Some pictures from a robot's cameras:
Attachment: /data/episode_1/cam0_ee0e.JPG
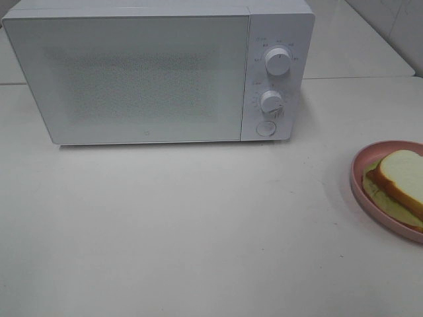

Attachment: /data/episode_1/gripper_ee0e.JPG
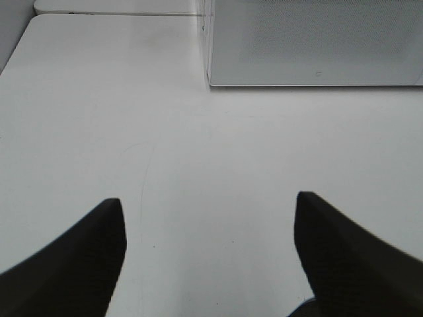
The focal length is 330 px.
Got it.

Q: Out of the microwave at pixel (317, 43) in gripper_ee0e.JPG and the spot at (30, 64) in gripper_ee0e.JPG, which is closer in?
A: microwave at pixel (317, 43) in gripper_ee0e.JPG
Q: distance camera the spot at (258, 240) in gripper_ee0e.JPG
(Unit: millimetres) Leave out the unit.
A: 390
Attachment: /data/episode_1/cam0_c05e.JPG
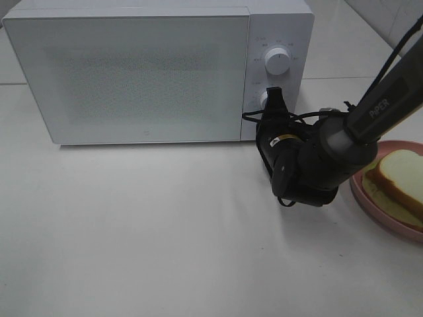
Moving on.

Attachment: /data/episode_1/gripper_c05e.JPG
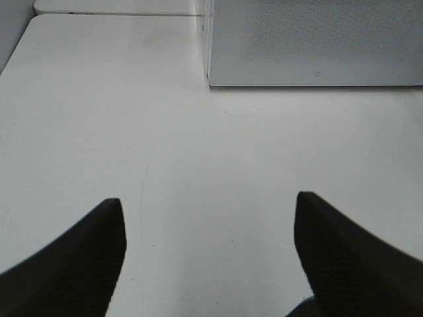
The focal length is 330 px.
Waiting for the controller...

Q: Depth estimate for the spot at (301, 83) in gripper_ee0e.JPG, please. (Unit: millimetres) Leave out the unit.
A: 563
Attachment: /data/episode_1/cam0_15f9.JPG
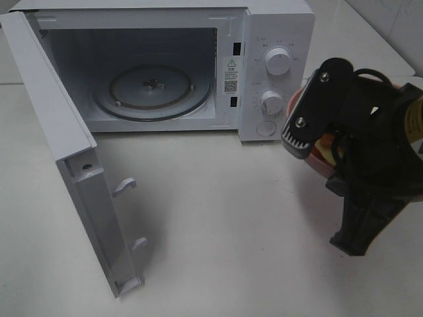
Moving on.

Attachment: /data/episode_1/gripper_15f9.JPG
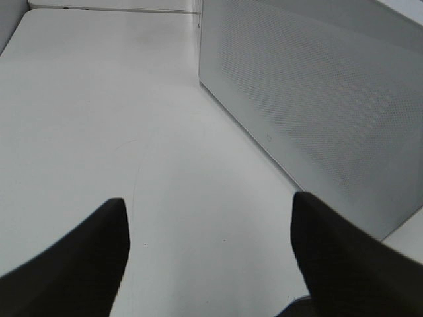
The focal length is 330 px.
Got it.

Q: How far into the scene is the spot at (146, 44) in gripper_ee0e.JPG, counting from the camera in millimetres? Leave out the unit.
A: 661
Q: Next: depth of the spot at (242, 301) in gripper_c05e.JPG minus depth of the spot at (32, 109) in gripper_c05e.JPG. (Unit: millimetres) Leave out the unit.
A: -184
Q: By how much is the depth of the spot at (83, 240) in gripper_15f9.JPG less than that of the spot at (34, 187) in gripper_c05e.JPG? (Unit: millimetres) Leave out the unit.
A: 344
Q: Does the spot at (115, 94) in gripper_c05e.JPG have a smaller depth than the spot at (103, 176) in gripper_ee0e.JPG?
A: No
